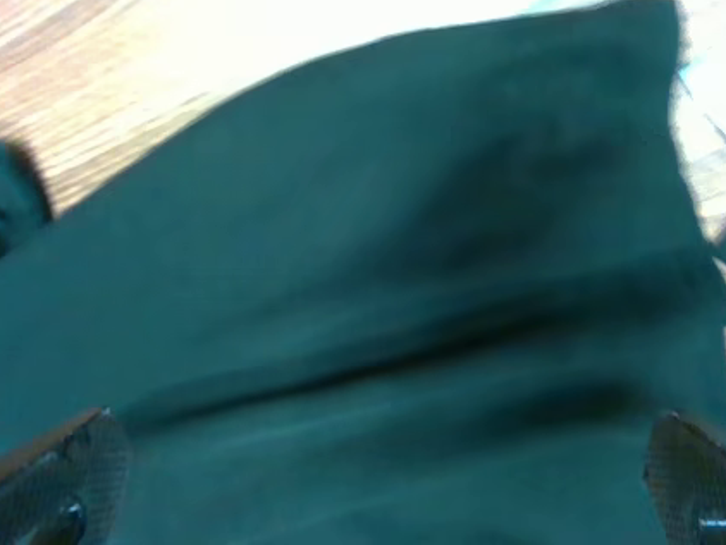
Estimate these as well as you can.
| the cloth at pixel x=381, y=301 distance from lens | 27.3 cm |
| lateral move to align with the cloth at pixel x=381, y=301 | left 0.3 cm |
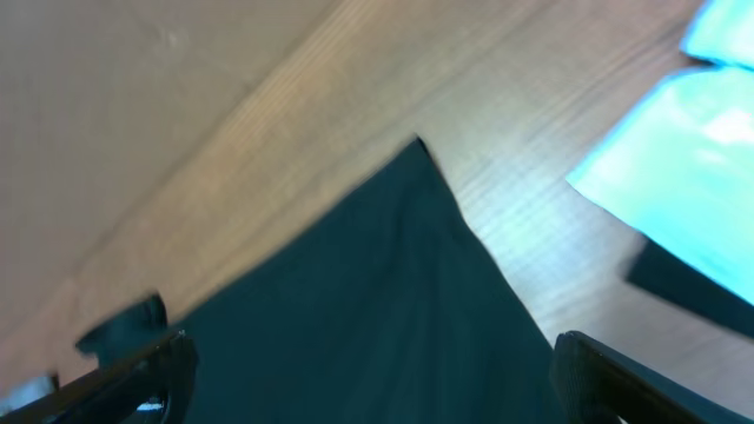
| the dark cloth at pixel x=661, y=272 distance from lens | 26.5 cm |
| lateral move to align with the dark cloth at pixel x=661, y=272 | right 20.1 cm |
